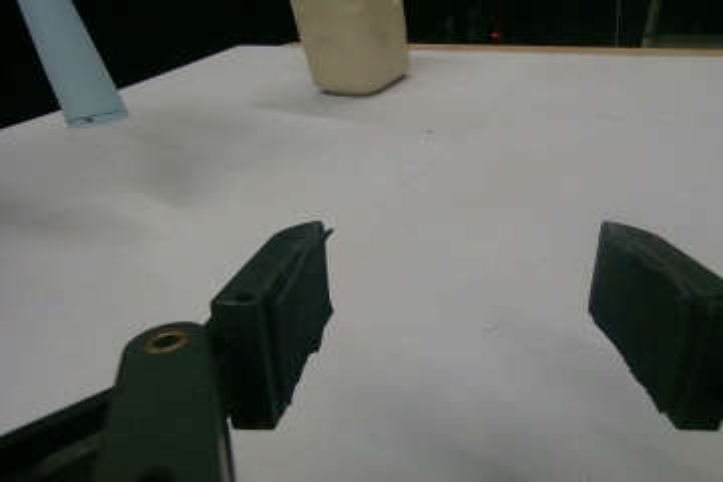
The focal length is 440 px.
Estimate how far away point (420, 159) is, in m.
0.289
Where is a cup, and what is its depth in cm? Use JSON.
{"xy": [352, 47], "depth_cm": 37.7}
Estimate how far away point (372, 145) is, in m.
0.319
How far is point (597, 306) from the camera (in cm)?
9.8
